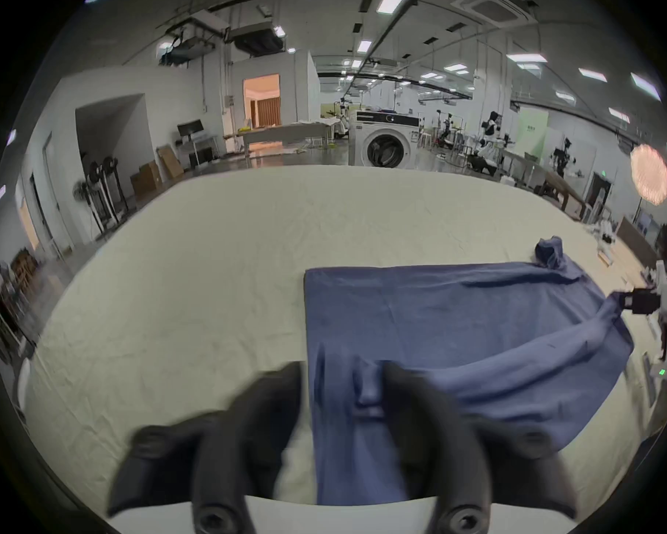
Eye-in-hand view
measured depth of the point at (x=310, y=195): 50.3 centimetres
measured depth of the point at (x=233, y=261): 30.5 centimetres
measured depth of the point at (x=190, y=316): 22.2 centimetres
measured depth of the point at (x=339, y=191): 52.1 centimetres
measured depth of the point at (x=455, y=366): 16.8 centimetres
measured depth of the point at (x=402, y=278): 26.4 centimetres
lens-to-point at (x=379, y=424) distance: 10.1 centimetres
